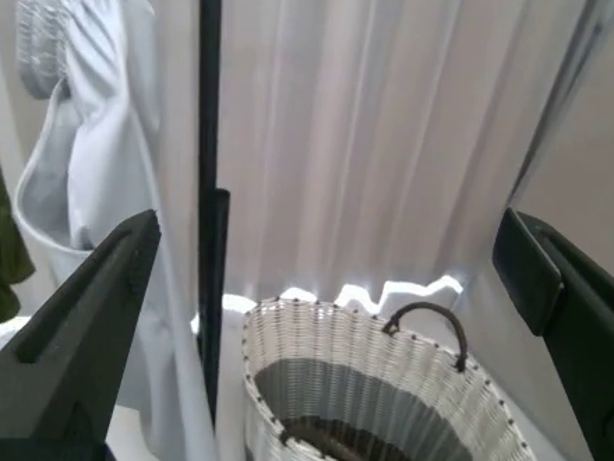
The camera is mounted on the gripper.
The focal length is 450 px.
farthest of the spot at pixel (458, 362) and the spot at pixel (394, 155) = spot at pixel (394, 155)
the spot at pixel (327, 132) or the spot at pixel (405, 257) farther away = spot at pixel (405, 257)
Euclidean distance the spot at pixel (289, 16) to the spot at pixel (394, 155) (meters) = 0.5
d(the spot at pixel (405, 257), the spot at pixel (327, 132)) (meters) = 0.6
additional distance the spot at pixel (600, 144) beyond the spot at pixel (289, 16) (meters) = 0.2
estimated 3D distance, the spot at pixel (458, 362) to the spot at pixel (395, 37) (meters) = 0.8
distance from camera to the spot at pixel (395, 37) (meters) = 1.2
